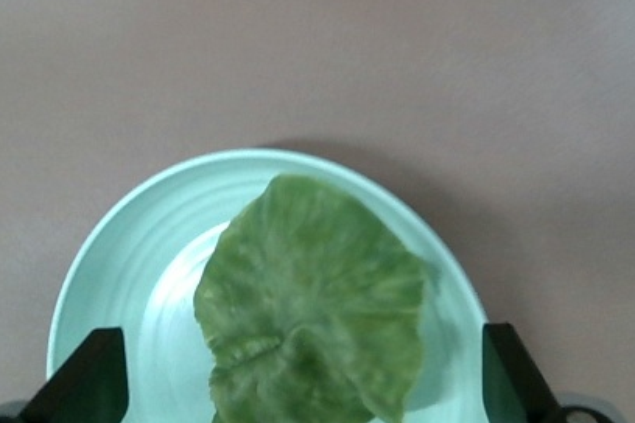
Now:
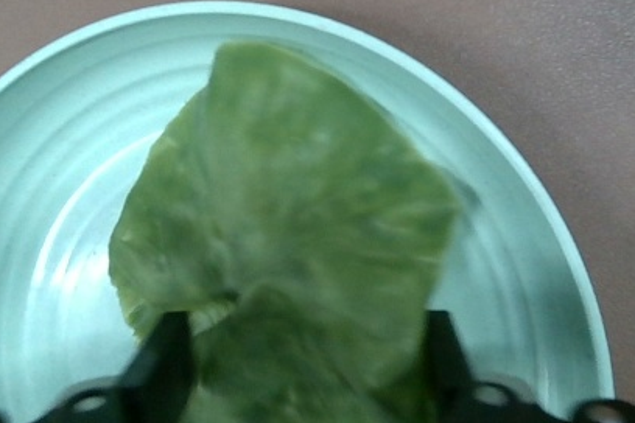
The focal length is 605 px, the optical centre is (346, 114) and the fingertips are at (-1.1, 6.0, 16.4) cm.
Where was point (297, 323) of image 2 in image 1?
[323, 351]
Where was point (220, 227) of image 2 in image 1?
[270, 291]
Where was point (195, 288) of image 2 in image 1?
[254, 328]
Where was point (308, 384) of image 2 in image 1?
[326, 386]
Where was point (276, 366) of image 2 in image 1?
[309, 376]
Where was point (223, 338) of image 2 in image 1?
[274, 359]
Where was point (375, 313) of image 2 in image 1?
[373, 347]
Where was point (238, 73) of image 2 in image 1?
[290, 195]
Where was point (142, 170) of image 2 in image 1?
[215, 247]
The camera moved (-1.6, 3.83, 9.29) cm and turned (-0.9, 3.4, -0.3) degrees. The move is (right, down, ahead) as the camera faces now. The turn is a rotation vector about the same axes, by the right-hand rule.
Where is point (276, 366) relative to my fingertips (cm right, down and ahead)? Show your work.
In image 1: (309, 376)
Lens distortion: small
Corrected for the turn = (309, 376) rotated by (0.9, -3.4, 0.3) degrees = (272, 366)
Parallax in x = 272 - 276 = -4 px, too small to triangulate
Depth ≈ 14.8 cm
Right of the camera = (x - centre x) × depth / focal length = (276 - 346) × 14.8 / 605 = -1.7 cm
Down from the camera = (y - centre y) × depth / focal length = (366 - 114) × 14.8 / 605 = 6.2 cm
Offset = (right, down, depth) - fingertips = (-1.7, 6.2, 14.8) - (-1.1, 6.0, 16.4) = (-0.6, 0.2, -1.6) cm
Between the fingers? yes
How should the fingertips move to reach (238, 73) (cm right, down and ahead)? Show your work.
In image 1: (290, 195)
Lens distortion: small
Corrected for the turn = (290, 195) rotated by (0.9, -3.4, 0.3) degrees = (253, 186)
Parallax in y = 186 - 73 = 113 px
Pixels from centre = 186 - 114 = 72 px
Depth = (focal length × move down - pixels from centre × move ahead) / parallax = (605 × 3.83 - 72 × 9.29) / 113 = (2317.15 - 668.88) / 113 = 1648.27 / 113 = 14.6 cm
Right of the camera = (x - centre x) × depth / focal length = (238 - 346) × 14.6 / 605 = -2.6 cm
Down from the camera = (y - centre y) × depth / focal length = (73 - 114) × 14.6 / 605 = -1.0 cm
Offset = (right, down, depth) - fingertips = (-2.6, -1.0, 14.6) - (-1.1, 6.0, 16.4) = (-1.5, -7.0, -1.8) cm
Between the fingers? no
